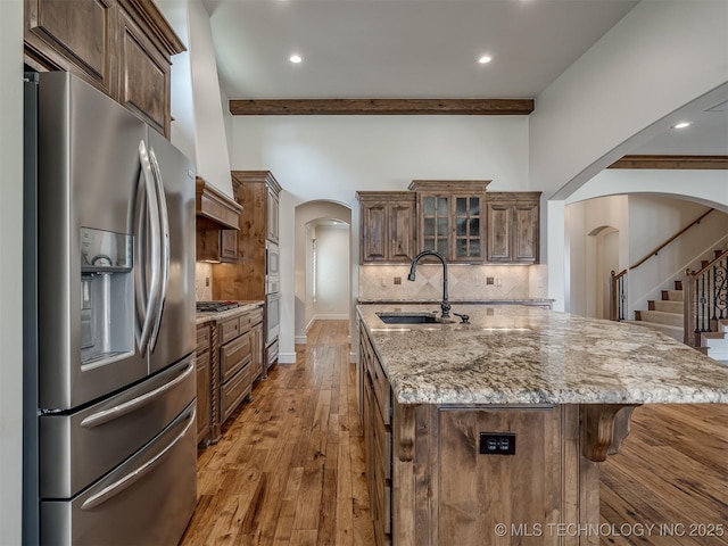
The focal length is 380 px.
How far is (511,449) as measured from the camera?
3.83 ft

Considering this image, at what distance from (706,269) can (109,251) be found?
7.14 m

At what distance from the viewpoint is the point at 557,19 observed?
11.4 ft

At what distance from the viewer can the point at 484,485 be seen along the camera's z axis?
1180 mm

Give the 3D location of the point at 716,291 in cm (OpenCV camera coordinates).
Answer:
(536, 29, 579)

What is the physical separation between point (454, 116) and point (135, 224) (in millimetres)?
4857

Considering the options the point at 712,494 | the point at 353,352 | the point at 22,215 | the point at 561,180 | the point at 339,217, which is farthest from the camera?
the point at 339,217

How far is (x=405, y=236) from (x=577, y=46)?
2.66 m

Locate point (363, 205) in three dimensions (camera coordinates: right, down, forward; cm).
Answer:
(-1, -87, 489)

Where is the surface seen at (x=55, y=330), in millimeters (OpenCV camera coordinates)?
(-856, 159, 1055)

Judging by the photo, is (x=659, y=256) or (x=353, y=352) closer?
(x=353, y=352)

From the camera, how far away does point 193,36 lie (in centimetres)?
298

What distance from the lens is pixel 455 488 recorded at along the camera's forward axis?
117cm

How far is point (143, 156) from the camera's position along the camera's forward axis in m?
1.34

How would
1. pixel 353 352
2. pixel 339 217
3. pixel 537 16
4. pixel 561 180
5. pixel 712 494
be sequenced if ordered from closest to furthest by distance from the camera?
pixel 712 494
pixel 537 16
pixel 561 180
pixel 353 352
pixel 339 217

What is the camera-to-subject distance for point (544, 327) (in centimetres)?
191

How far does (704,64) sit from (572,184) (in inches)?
76.0

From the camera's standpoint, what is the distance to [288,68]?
4.25 meters

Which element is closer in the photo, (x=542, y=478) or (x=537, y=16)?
(x=542, y=478)

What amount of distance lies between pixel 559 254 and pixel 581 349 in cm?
404

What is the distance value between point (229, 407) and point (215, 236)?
1691mm

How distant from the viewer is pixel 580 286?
9000mm

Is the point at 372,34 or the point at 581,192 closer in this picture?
the point at 372,34
